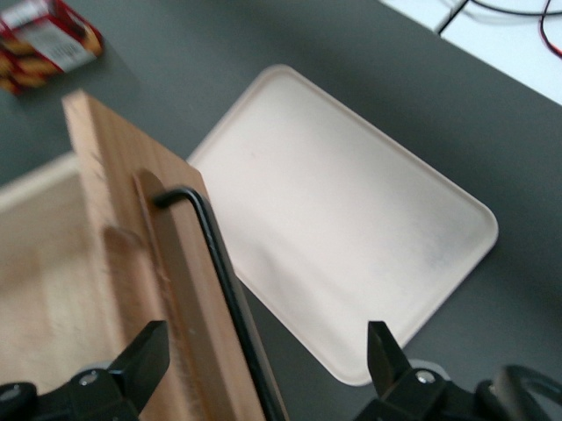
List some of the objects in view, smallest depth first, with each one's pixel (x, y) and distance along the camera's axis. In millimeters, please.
1. wooden drawer: [83, 270], 284 mm
2. white rectangular tray: [333, 224], 441 mm
3. red snack box: [40, 39], 552 mm

